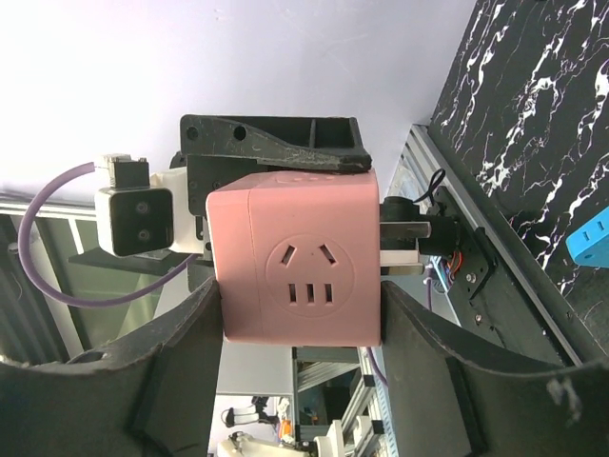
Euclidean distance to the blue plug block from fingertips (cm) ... 22.1
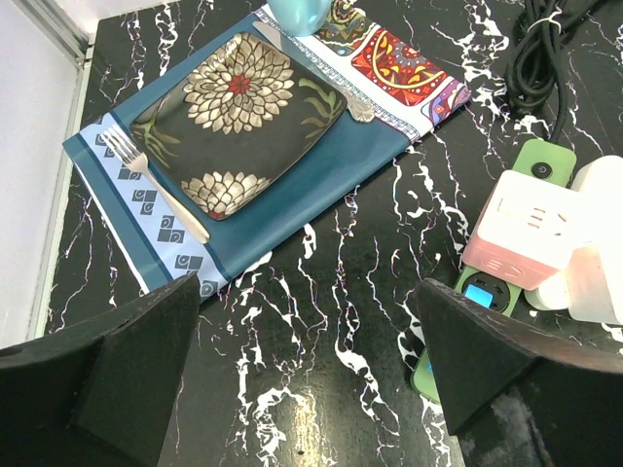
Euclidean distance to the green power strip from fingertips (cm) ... 29.2
